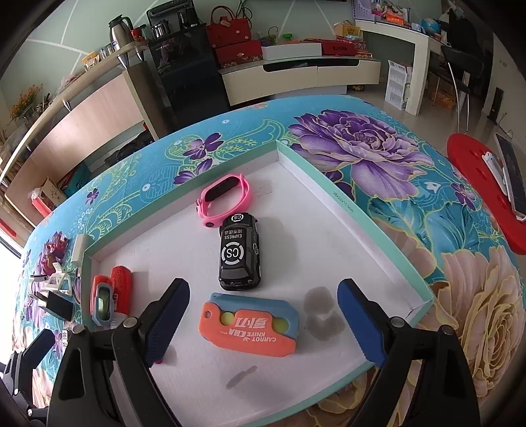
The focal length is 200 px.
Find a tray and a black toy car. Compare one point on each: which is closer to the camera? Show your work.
Tray: pixel (316, 239), depth ≈ 17.9 cm
Black toy car: pixel (240, 269), depth ≈ 14.6 cm
Comparison: 14.6 < 17.9
Closer to the camera: black toy car
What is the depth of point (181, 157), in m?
0.29
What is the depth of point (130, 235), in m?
0.21
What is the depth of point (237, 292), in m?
0.16
